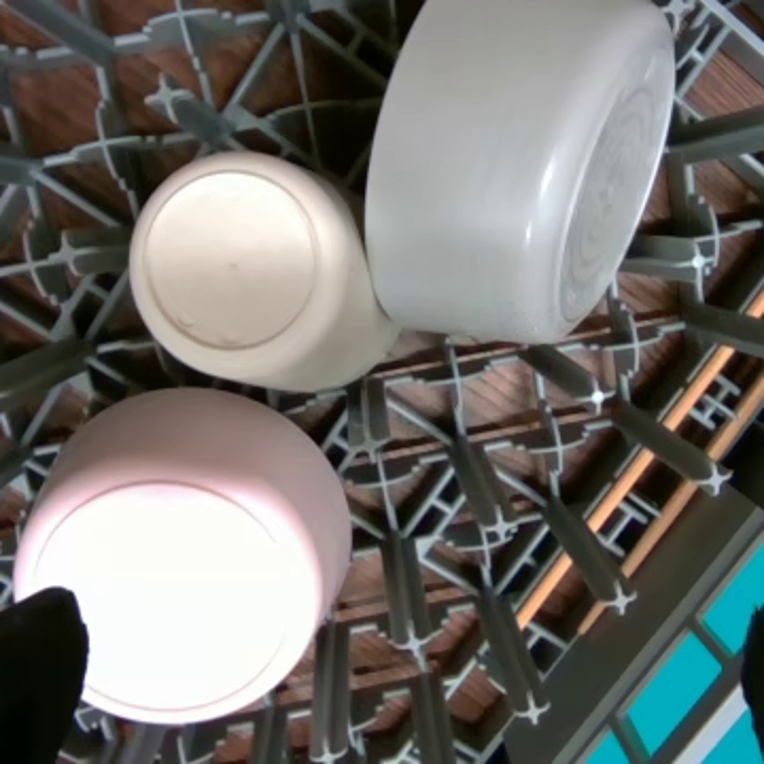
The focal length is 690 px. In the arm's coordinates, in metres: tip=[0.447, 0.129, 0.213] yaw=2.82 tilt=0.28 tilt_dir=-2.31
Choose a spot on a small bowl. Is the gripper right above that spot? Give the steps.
Small bowl: pixel (531, 88)
Where the gripper would land: (362, 371)
Gap right in the picture ≈ 0.035 m
Gap up in the picture ≈ 0.088 m
Picture right, in the arm's axes = (cos(yaw), sin(yaw)) = (cos(2.82), sin(2.82)) = (-0.949, 0.316)
Picture up, in the arm's axes = (-sin(yaw), cos(yaw)) = (-0.316, -0.949)
Move = gap right × picture right + gap up × picture up = 0.035 × (-0.949, 0.316) + 0.088 × (-0.316, -0.949) = (-0.061, -0.072) m
Target = tip + move = (0.447, 0.129) + (-0.061, -0.072) = (0.386, 0.057) m
Length of the move = √((-0.061)² + (-0.072)²) = 0.094 m
Lined up (within 0.02 m)? 0.094 ≥ 0.02, so no
